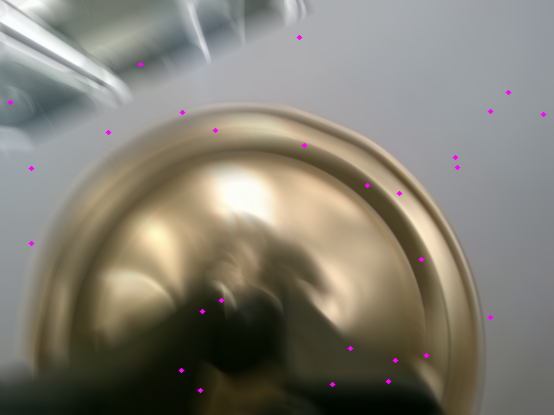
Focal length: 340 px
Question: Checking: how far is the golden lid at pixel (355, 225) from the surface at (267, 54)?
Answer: The Euclidean distance from the golden lid at pixel (355, 225) to the surface at (267, 54) measures 288 mm.

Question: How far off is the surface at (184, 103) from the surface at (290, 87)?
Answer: Taking depth into account, the surface at (290, 87) and the surface at (184, 103) are 117 mm apart.

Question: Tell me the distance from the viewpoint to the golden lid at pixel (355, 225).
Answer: The depth at the golden lid at pixel (355, 225) is 142 mm.

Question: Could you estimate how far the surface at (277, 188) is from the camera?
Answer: The z-distance from the camera to the surface at (277, 188) is 143 mm.

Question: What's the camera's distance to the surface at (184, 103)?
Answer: The surface at (184, 103) is at a depth of 370 mm.

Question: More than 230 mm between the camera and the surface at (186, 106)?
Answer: yep

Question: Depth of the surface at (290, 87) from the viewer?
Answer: The surface at (290, 87) lies at roughly 364 mm from the camera.

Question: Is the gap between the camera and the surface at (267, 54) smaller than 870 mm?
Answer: yep

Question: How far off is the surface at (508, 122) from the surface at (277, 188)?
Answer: The surface at (277, 188) and the surface at (508, 122) sit about 307 mm from each other.

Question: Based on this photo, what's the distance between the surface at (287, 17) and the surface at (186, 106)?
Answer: Taking depth into account, the surface at (287, 17) and the surface at (186, 106) are 152 mm apart.

